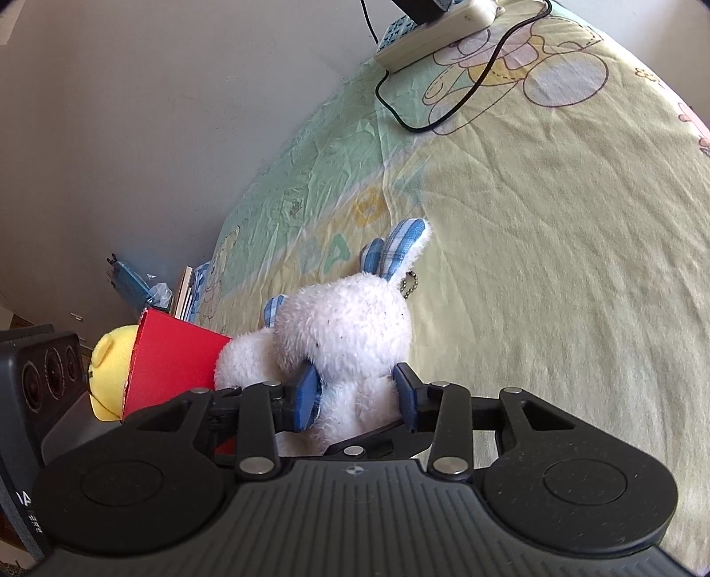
Along the viewing direction, how far away is the yellow plush? In metres, please. Reply in plain English. Don't guess: give "N/A" if it isn't shown.
Answer: Its depth is about 0.233 meters.
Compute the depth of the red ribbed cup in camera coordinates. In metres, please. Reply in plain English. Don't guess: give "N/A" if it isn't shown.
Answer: N/A
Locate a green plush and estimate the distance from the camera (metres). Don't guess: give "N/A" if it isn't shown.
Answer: N/A
I want to know how far the surface at column 582, row 469 is from the surface at column 433, row 308. In metres, please. Reply in plain English.
Answer: It's about 0.141 meters.
How far does the surface at column 115, row 269 lie from the point of view of this shot? In metres, please. Reply in plain English.
Answer: Its depth is about 0.931 meters.
